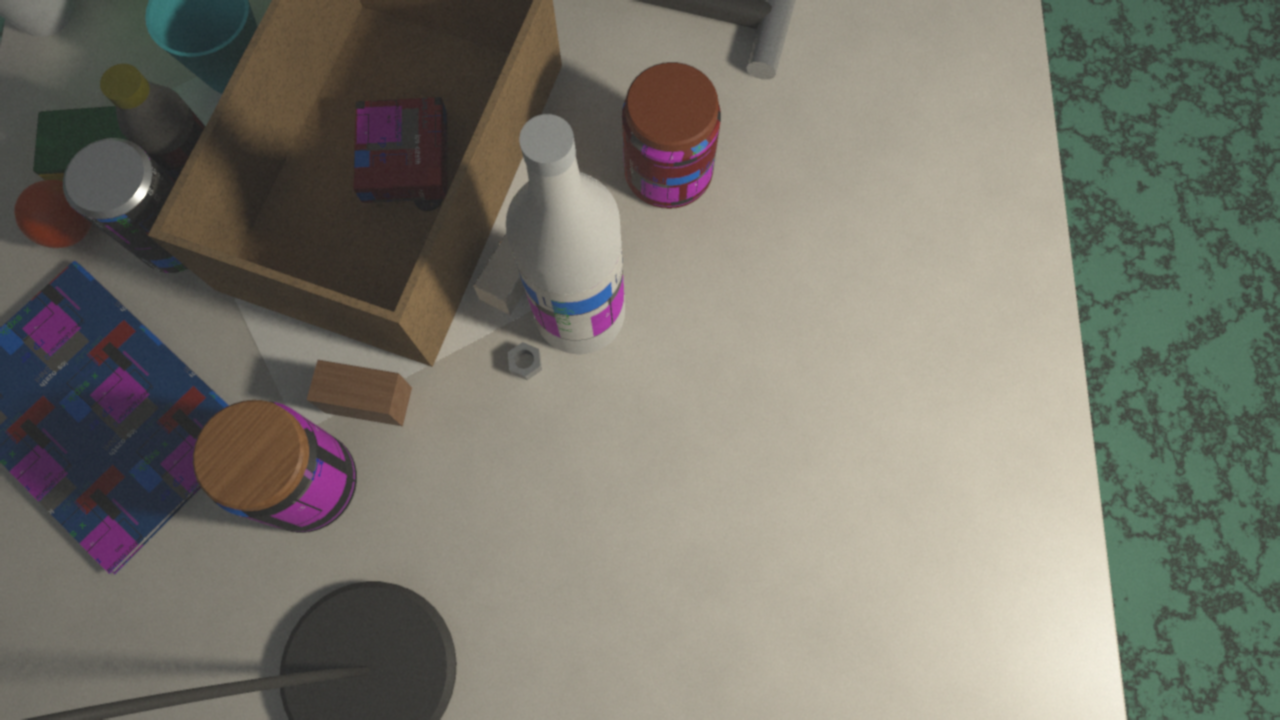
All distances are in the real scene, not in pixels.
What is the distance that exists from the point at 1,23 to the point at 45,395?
4.721 ft

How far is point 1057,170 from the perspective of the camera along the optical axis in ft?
2.900

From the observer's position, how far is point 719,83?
0.909 meters

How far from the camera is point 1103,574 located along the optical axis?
79.0cm

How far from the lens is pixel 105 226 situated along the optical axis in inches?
29.97

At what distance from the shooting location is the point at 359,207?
0.873 meters

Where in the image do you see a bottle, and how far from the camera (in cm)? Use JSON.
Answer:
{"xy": [566, 242], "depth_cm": 63.8}

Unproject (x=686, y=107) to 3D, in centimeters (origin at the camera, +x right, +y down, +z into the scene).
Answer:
(3.5, -19.3, 77.2)

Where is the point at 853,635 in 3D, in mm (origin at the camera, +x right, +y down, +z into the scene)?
(164, 212, 779)

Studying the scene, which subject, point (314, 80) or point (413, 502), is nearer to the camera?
point (413, 502)

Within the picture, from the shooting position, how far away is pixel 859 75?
0.910 metres

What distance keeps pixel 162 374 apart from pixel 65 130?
237mm

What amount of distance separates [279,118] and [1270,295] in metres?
1.644

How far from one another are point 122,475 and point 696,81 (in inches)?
21.64

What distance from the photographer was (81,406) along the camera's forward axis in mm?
821

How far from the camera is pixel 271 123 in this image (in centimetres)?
84.2

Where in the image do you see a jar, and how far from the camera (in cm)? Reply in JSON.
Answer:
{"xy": [274, 467], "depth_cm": 68.5}

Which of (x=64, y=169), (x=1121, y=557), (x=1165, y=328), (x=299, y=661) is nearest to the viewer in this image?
(x=299, y=661)
